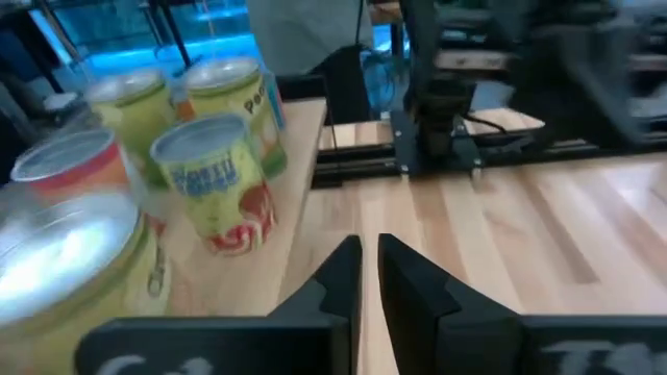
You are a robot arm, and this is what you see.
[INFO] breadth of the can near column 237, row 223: 4 cm
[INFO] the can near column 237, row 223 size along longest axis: 9 cm
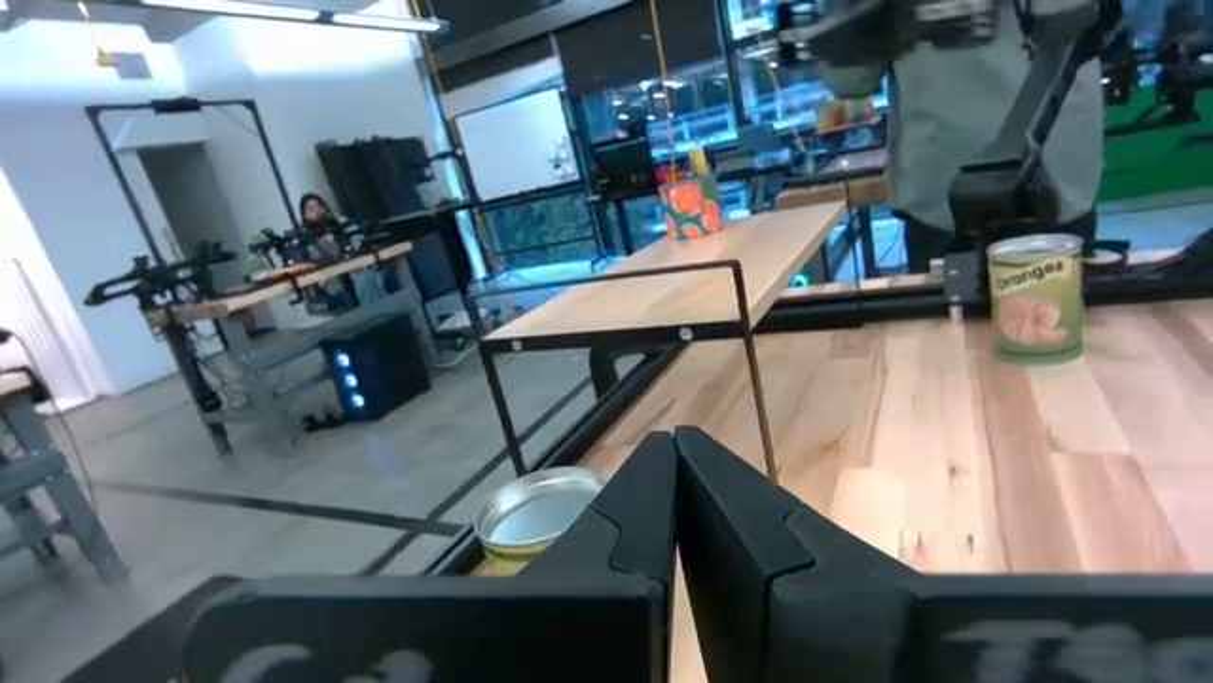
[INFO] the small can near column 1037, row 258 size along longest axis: 11 cm
